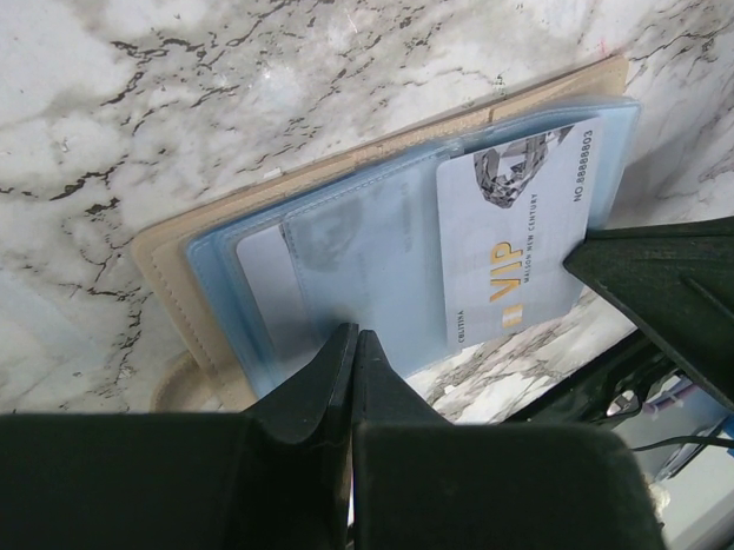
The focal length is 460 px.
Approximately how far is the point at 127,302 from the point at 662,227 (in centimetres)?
17.0

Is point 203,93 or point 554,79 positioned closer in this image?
point 203,93

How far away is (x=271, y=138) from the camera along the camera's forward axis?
110mm

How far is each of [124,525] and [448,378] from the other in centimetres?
20.0

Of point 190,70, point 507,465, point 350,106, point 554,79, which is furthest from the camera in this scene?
point 554,79

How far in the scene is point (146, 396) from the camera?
136 millimetres

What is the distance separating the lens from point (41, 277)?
4.05 inches

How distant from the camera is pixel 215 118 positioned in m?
0.102

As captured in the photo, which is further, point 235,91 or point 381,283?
point 381,283

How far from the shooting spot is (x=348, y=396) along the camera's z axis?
92 mm

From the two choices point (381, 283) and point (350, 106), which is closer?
point (350, 106)

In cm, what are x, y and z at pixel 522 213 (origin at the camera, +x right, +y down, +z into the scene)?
(5.0, -2.0, 14.8)

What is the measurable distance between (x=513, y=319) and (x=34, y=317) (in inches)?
6.21

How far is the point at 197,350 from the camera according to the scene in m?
0.131

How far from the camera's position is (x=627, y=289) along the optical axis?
0.161 metres

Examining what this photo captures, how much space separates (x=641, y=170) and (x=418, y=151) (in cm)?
12.3

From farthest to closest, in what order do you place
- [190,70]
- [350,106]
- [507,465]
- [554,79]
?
[554,79] > [350,106] > [190,70] > [507,465]

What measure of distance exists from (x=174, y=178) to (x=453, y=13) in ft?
0.256

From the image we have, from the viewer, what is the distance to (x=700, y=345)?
0.512 feet

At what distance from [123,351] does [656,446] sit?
59.5cm

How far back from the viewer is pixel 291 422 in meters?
0.073

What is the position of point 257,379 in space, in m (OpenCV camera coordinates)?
(-0.034, 0.033, 0.144)

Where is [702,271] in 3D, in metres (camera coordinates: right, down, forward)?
(0.111, -0.001, 0.149)
